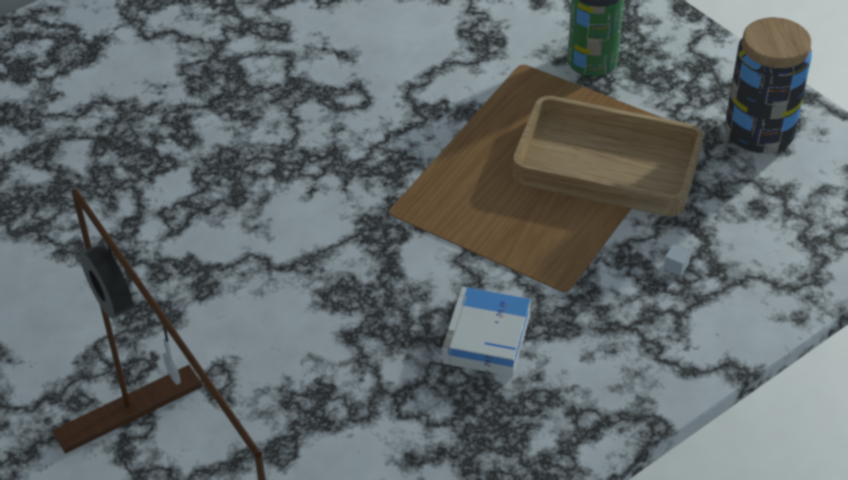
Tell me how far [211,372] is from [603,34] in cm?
66.5

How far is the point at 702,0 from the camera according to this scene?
3.31 m

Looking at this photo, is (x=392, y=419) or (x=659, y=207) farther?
(x=659, y=207)

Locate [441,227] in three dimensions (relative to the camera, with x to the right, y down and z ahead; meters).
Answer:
(0.021, -0.015, 1.841)

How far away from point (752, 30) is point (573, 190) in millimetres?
282

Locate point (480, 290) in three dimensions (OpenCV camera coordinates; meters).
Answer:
(0.063, 0.056, 1.736)

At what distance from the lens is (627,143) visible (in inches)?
76.01

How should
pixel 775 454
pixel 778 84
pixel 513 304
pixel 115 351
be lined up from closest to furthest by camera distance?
pixel 115 351 < pixel 513 304 < pixel 778 84 < pixel 775 454

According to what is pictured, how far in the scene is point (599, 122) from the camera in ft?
6.40

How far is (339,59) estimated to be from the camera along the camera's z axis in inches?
80.94

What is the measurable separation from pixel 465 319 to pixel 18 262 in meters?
0.53

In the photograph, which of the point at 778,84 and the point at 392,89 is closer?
the point at 778,84

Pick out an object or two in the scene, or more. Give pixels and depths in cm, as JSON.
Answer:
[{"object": "block", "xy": [677, 260], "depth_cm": 177.4}]

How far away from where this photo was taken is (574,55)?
2.01 meters

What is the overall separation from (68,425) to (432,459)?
0.38 m

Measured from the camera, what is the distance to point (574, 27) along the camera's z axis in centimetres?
198.2

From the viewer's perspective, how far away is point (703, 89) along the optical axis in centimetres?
200.6

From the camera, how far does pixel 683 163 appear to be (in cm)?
190.5
